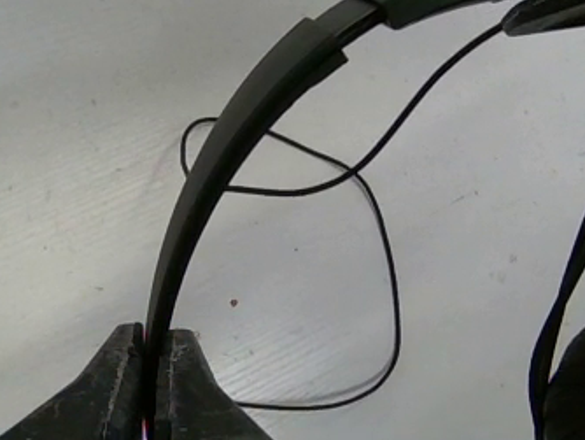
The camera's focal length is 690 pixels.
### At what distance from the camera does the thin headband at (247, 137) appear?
The distance from the camera to the thin headband at (247, 137) is 4.4 inches.

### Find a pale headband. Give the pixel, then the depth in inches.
No pale headband in view, so I can't say.

